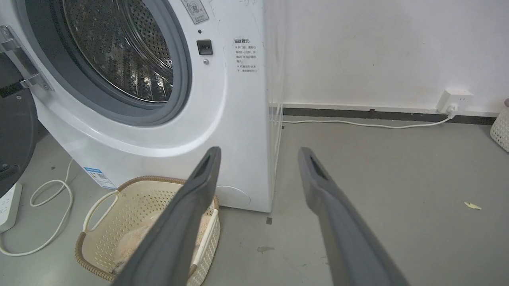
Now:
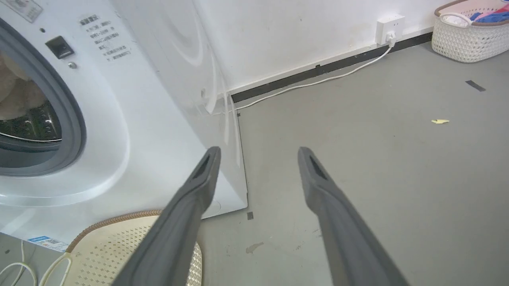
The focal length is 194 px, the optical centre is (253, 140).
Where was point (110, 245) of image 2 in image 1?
[148, 197]
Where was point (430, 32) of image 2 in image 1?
[493, 117]
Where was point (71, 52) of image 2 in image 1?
[211, 53]
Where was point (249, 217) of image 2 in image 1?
[268, 222]
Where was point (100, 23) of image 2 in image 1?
[248, 45]
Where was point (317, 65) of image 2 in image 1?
[371, 109]
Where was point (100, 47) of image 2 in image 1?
[237, 61]
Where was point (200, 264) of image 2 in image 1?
[215, 243]
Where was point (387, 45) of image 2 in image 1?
[446, 115]
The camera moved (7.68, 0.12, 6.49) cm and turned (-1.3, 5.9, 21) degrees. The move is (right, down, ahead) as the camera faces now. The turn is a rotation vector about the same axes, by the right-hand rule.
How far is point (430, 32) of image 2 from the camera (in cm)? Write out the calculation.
In image 1: (493, 117)
Lens distortion: too large to triangulate
Estimated depth ≈ 79.0 cm
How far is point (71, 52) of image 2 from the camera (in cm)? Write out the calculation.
In image 1: (211, 53)
Lens distortion: too large to triangulate
Estimated depth ≈ 22.3 cm
